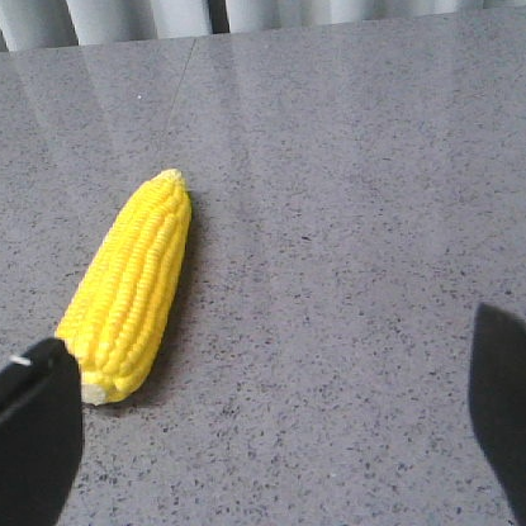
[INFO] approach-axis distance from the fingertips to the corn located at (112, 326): 16.6 centimeters
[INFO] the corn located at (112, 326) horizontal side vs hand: Left
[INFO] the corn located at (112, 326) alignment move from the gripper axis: 8.0 centimeters left; 9.0 centimeters down
